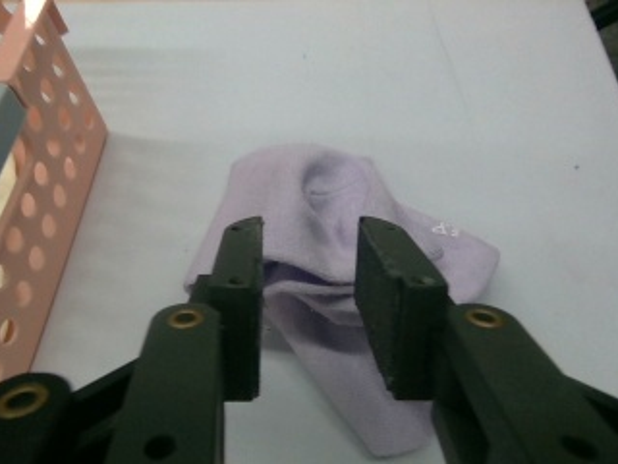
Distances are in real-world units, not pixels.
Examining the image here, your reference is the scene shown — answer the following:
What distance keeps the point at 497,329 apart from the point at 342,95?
18.0cm

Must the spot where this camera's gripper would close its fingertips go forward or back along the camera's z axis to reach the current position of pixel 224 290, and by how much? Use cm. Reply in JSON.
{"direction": "back", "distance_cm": 3.9}

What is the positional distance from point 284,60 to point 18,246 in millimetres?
169

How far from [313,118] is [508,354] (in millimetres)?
175

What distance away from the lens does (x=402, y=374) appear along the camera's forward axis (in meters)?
0.08

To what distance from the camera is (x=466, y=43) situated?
242 millimetres

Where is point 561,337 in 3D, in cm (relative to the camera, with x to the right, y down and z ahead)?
(9.3, 3.9, 16.2)

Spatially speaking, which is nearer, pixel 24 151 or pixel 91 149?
pixel 24 151

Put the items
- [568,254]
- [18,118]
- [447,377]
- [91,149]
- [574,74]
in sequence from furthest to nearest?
[574,74] > [91,149] > [568,254] > [18,118] > [447,377]

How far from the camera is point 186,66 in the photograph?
0.800 ft

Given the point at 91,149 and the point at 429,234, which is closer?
the point at 429,234

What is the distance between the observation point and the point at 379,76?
0.23 meters

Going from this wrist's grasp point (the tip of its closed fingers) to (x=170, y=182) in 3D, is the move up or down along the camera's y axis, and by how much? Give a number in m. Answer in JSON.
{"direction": "up", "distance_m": 0.031}

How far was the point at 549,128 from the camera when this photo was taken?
0.21 meters

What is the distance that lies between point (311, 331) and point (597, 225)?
0.13 metres

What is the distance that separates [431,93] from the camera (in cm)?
22.4

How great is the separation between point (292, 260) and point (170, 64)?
0.19m

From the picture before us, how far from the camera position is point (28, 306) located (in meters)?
0.15

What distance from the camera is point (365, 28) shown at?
0.25m

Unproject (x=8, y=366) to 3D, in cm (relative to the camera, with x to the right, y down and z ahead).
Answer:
(-10.9, 4.9, 14.4)

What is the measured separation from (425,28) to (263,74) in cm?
10.0

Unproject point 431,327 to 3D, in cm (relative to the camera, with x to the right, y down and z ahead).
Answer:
(2.2, 1.7, 7.7)

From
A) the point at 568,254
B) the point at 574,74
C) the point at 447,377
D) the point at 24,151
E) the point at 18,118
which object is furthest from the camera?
the point at 574,74

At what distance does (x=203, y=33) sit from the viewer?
25.8cm

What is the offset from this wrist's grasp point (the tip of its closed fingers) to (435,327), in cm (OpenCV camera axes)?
(2.2, 1.1, -3.6)

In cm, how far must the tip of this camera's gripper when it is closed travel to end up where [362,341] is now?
5.2

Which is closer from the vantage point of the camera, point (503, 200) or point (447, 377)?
point (447, 377)
